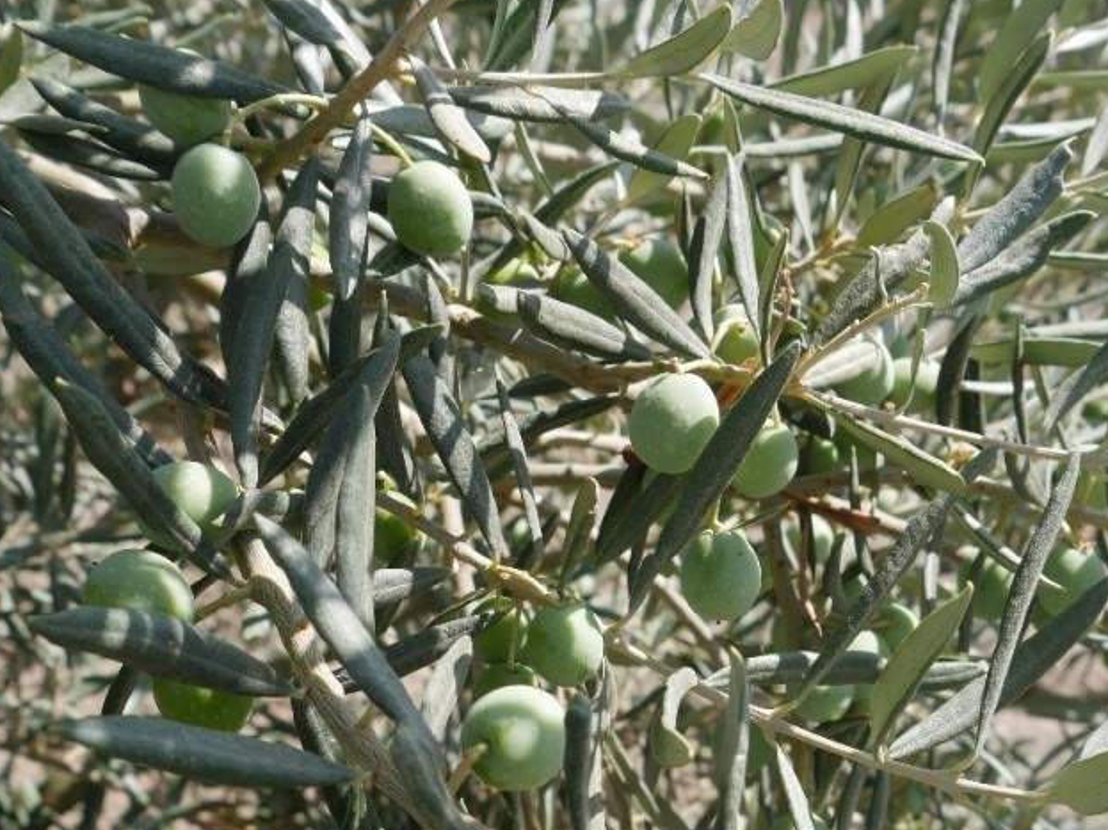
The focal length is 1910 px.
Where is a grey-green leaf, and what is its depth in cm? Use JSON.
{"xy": [205, 754], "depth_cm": 29.1}
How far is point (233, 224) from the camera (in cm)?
35.5
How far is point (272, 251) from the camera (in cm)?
35.8
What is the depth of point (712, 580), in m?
0.388
